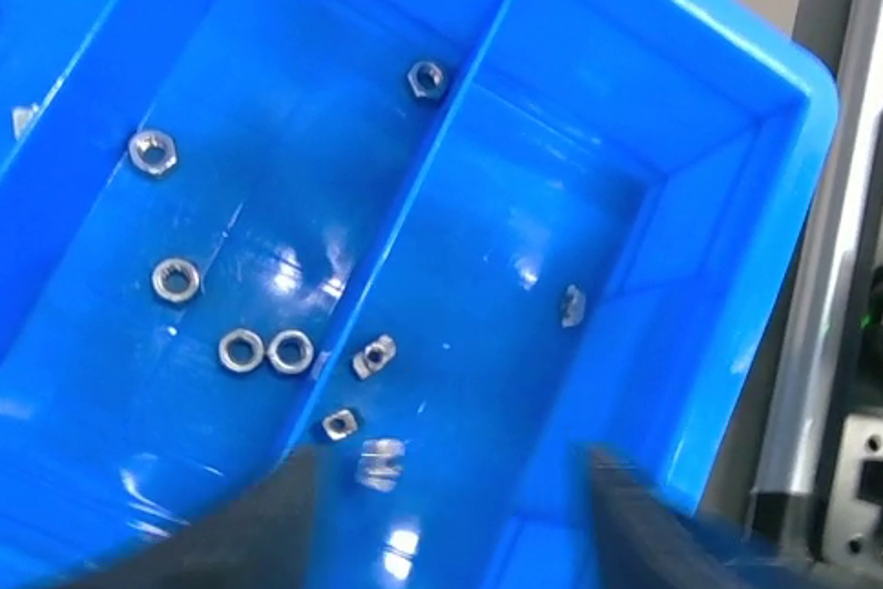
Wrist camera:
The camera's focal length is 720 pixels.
The small nut at x=152, y=148 lies to the gripper's left.
Distance from the fingertips to the blue tray at x=626, y=139: 5.9 inches.
Only counting the approach direction, the small nut at x=152, y=148 is forward of the fingertip plane by 4.4 inches.
